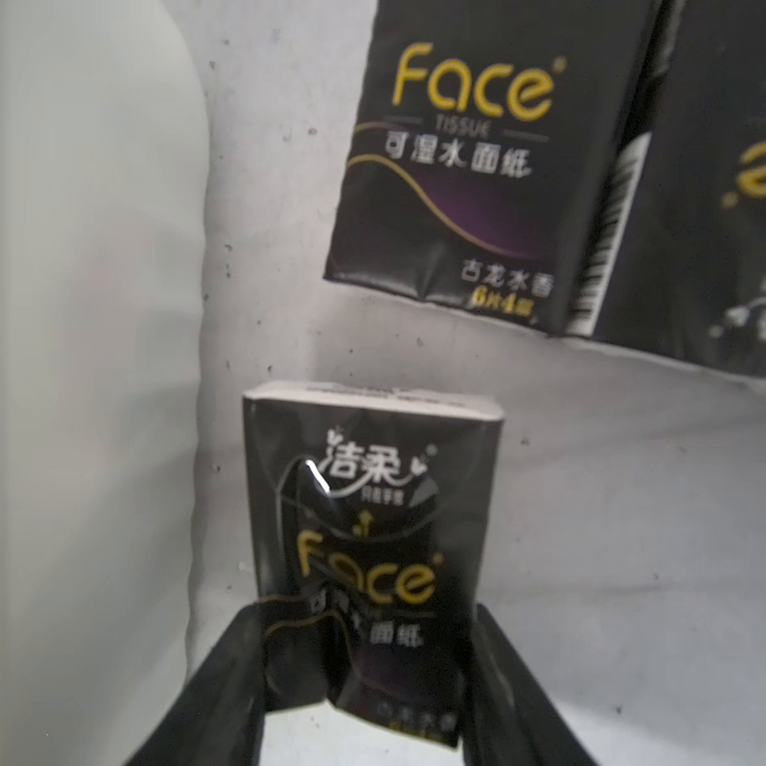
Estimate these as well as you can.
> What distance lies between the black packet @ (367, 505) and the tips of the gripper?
The gap is 3.7 cm.
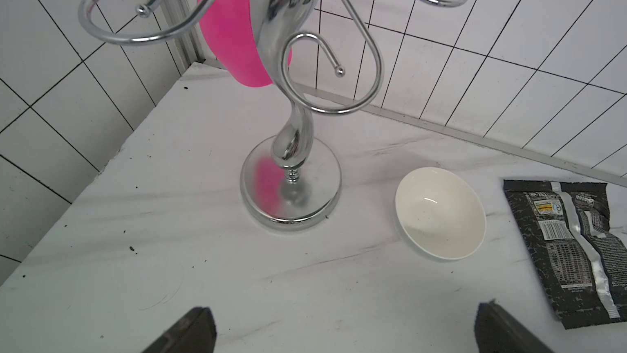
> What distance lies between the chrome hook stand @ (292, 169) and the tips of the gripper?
The gap is 27.6 cm.
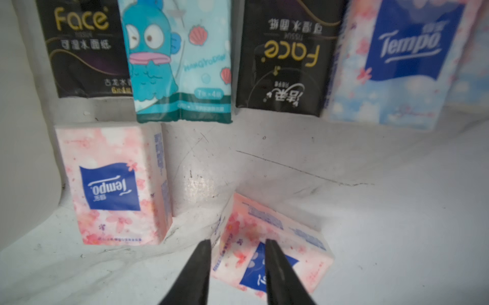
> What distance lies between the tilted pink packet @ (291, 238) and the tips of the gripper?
The gap is 3.1 cm.
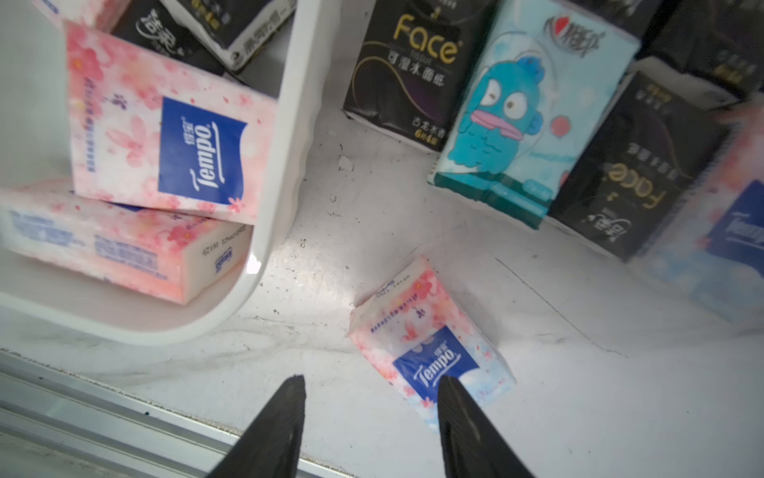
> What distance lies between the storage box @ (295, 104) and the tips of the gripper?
The gap is 9.0 cm.
